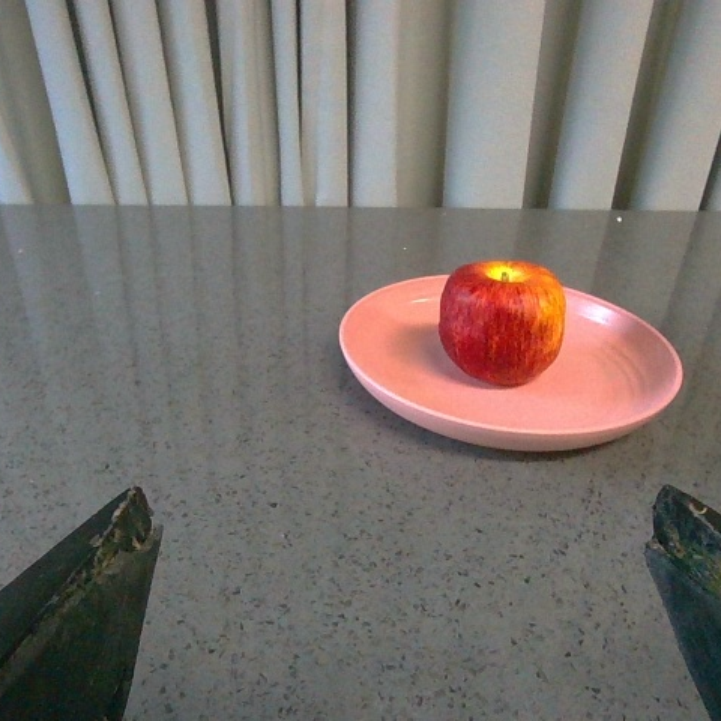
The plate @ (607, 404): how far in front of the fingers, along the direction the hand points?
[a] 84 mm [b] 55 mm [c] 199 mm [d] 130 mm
[c] 199 mm
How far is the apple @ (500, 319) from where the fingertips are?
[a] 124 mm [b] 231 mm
[b] 231 mm
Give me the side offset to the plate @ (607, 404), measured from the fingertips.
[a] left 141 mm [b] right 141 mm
[b] right 141 mm
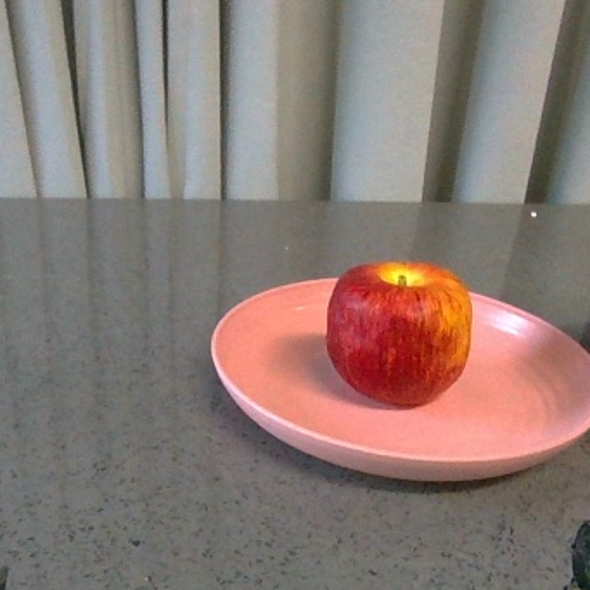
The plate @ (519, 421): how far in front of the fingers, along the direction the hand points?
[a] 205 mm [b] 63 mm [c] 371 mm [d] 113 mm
[a] 205 mm
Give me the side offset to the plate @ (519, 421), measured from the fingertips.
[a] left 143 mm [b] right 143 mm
[b] right 143 mm
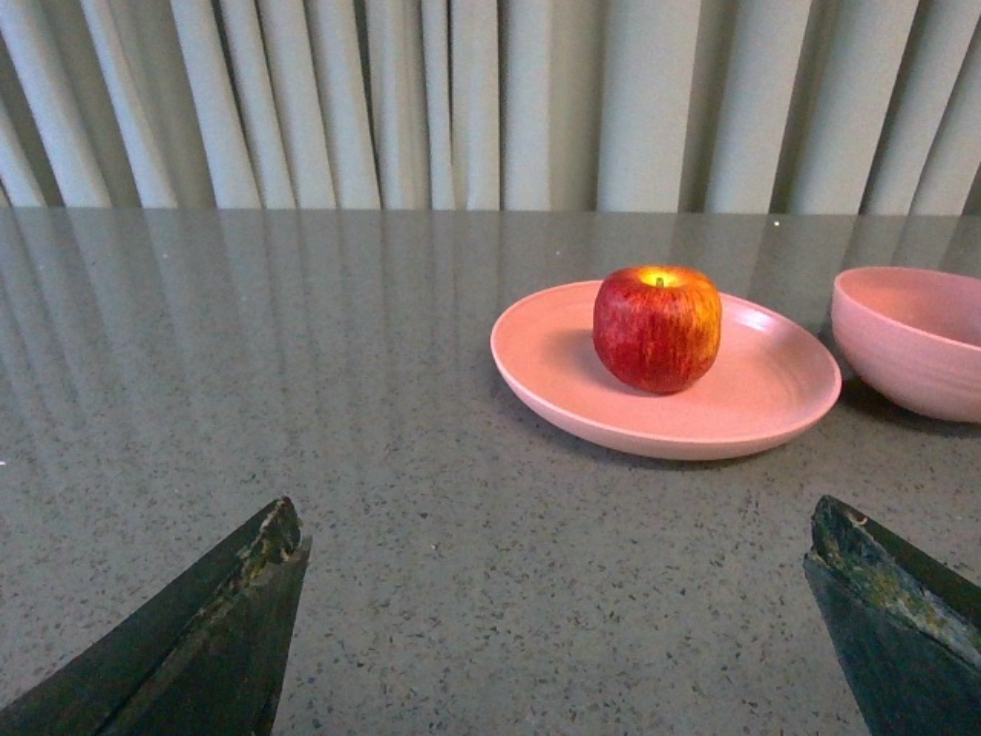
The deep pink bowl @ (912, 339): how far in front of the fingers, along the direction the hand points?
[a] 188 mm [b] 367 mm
[a] 188 mm
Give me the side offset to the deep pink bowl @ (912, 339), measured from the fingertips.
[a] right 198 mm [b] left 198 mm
[a] right 198 mm
